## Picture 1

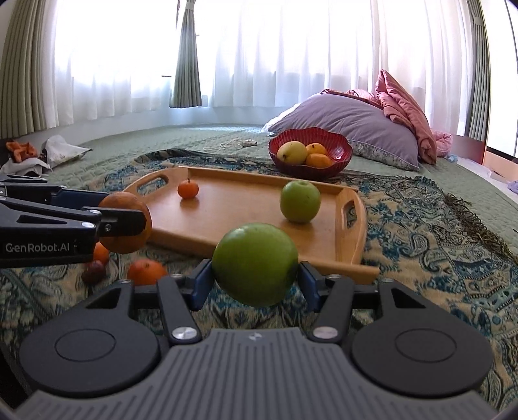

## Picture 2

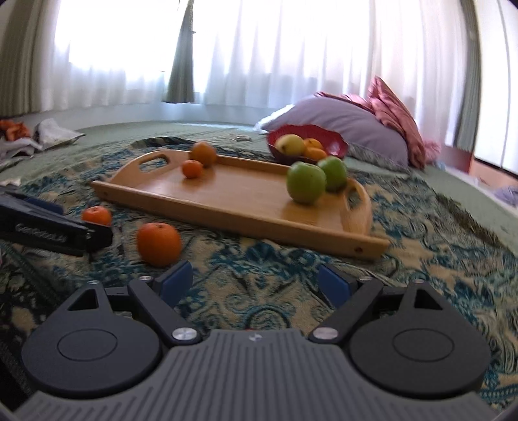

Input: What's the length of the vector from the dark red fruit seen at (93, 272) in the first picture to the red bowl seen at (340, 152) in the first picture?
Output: about 58.1 centimetres
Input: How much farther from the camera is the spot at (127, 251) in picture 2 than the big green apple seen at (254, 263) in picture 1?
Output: 8.3 centimetres
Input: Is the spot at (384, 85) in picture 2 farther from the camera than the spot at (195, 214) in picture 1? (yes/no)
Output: yes
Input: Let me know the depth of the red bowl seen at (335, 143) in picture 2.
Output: about 62.2 centimetres
